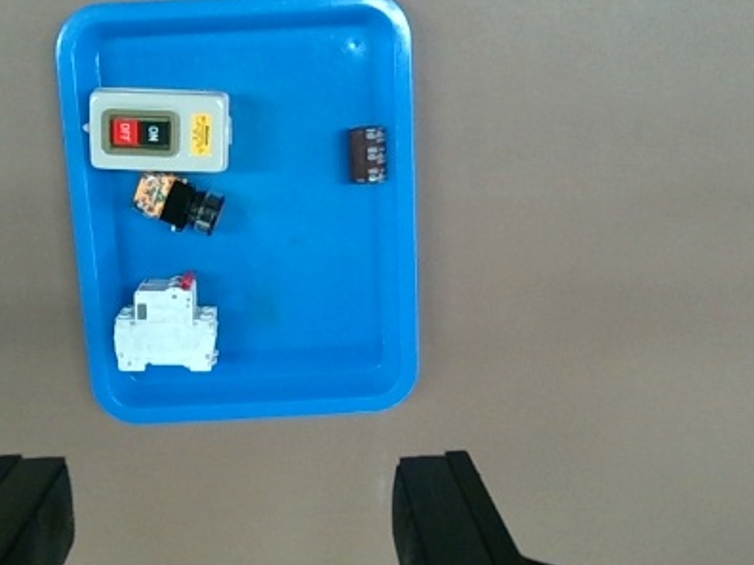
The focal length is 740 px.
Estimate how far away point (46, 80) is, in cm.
57.8
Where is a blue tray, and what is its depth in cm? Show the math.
Position in the image: (305, 265)
Edges: (74, 217), (414, 197)
Size in pixels = √((414 − 74)² + (217 − 197)²) = 341 px
Actual size ≈ 26.3 cm
Distance = focal length × actual size / size in pixels = 740 × 26.3 / 341 = 57.1 cm
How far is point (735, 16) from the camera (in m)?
0.574
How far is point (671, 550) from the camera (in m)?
0.665
